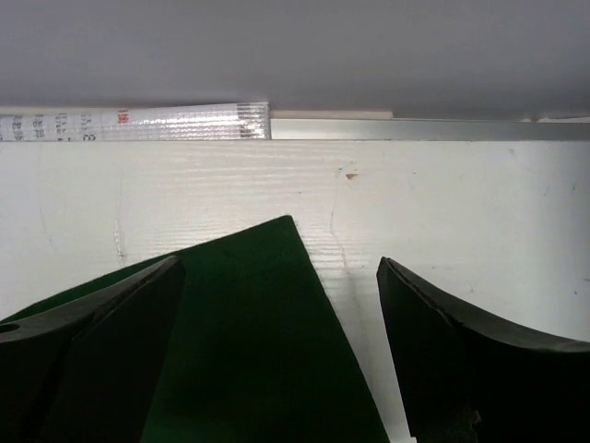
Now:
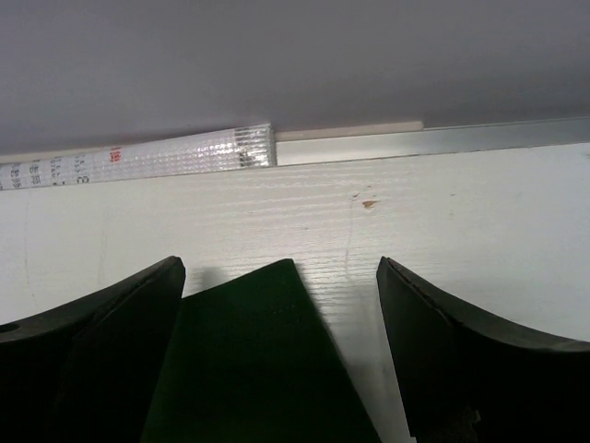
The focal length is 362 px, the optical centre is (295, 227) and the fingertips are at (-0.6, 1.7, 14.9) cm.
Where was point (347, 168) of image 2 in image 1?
[334, 146]
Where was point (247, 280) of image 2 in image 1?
[251, 232]
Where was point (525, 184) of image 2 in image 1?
[467, 170]
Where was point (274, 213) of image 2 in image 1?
[273, 179]
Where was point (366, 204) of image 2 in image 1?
[348, 176]
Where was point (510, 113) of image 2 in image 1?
[458, 113]
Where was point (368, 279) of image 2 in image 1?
[347, 235]
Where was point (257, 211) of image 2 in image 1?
[259, 176]
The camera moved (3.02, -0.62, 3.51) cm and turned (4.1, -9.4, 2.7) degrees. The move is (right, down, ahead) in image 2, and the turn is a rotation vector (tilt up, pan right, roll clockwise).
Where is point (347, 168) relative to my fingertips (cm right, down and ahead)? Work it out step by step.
Match in image 1: (334, 146)
Lens distortion: small
Corrected for the turn = (334, 146) rotated by (-4.1, 9.4, -2.7) degrees = (391, 168)
Parallax in x = 391 - 347 = 44 px
Pixels from centre = 391 - 295 = 96 px
Depth = (focal length * move right - pixels from centre * move ahead) / parallax = (362 * 3.02 - 96 * 3.51) / 44 = (1093.24 - 336.96) / 44 = 756.28 / 44 = 17.2 cm
Right of the camera = (x - centre x) * depth / focal length = (347 - 295) * 17.2 / 362 = 2.5 cm
Down from the camera = (y - centre y) * depth / focal length = (168 - 227) * 17.2 / 362 = -2.8 cm
Offset = (right, down, depth) - fingertips = (2.5, -2.8, 17.2) - (-0.6, 1.7, 14.9) = (3.1, -4.5, 2.3) cm
Is that point where the fingertips would close? no
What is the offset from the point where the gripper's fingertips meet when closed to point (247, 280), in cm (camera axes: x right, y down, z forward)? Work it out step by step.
Match in image 1: (251, 232)
Lens distortion: small
Corrected for the turn = (251, 232) rotated by (-4.1, 9.4, -2.7) degrees = (311, 259)
Parallax in x = 311 - 247 = 64 px
Pixels from centre = 311 - 295 = 16 px
Depth = (focal length * move right - pixels from centre * move ahead) / parallax = (362 * 3.02 - 16 * 3.51) / 64 = (1093.24 - 56.16) / 64 = 1037.08 / 64 = 16.2 cm
Right of the camera = (x - centre x) * depth / focal length = (247 - 295) * 16.2 / 362 = -2.1 cm
Down from the camera = (y - centre y) * depth / focal length = (280 - 227) * 16.2 / 362 = 2.4 cm
Offset = (right, down, depth) - fingertips = (-2.1, 2.4, 16.2) - (-0.6, 1.7, 14.9) = (-1.5, 0.7, 1.3) cm
Is that point where the fingertips would close? maybe
